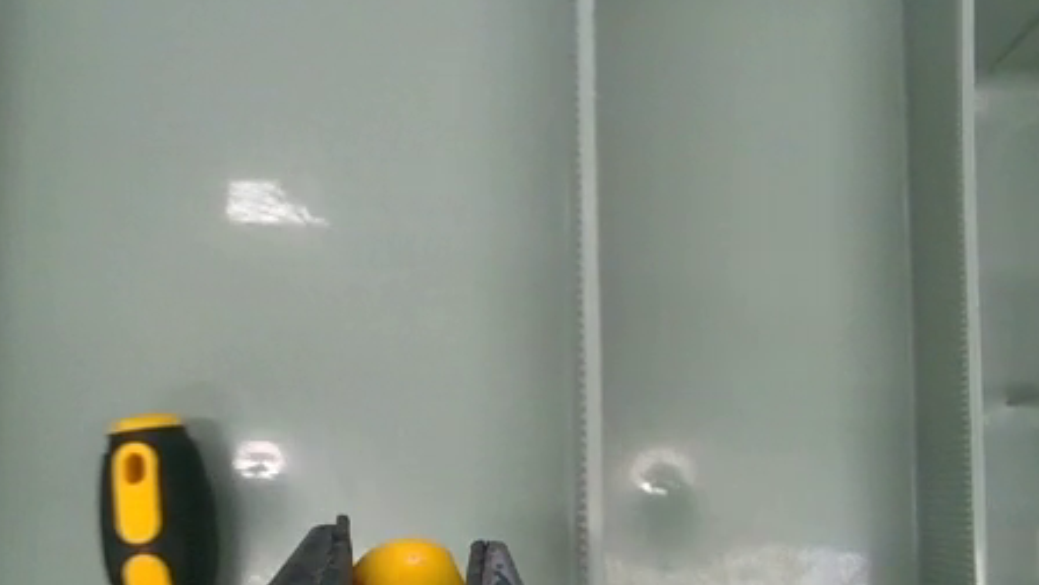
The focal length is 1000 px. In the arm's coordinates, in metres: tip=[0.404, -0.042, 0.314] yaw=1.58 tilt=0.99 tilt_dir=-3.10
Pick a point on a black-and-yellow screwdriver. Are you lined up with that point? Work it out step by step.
Black-and-yellow screwdriver: at (156, 502)
Spot straight below the gripper: (416, 553)
Offset right in the picture ~ -0.065 m
Offset up in the picture ~ 0.011 m
Picture right, in the arm's axes = (cos(yaw), sin(yaw)) = (cos(1.58), sin(1.58)) = (-0.009, 1.000)
Picture up, in the arm's axes = (-sin(yaw), cos(yaw)) = (-1.000, -0.009)
Move = offset right * picture right + offset up * picture up = -0.065 * (-0.009, 1.000) + 0.011 * (-1.000, -0.009) = (-0.010, -0.065) m
Target = tip + move = (0.404, -0.042) + (-0.010, -0.065) = (0.394, -0.107) m
Distance to move = sqrt((-0.010)**2 + (-0.065)**2) = 0.066 m
Lined up (within 0.02 m)? 0.066 >= 0.02, so no
